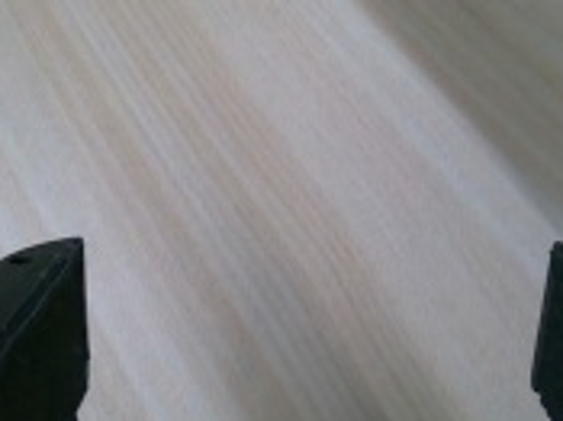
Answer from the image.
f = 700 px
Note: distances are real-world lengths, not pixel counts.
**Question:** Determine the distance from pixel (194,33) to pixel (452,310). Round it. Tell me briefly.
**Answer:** 0.09 m

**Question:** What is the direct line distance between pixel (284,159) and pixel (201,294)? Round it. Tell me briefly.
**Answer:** About 0.04 m apart.

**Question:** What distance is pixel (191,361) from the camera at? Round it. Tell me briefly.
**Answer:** Somewhere near 0.15 m.

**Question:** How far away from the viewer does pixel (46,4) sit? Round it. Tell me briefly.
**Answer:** Estimated at 0.18 m.

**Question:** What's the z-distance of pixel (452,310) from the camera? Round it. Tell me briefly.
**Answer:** Somewhere near 0.15 m.

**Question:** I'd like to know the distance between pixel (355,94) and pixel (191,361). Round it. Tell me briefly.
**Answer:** About 0.07 m apart.

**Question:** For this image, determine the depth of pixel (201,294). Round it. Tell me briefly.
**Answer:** Roughly 0.16 m from the viewpoint.

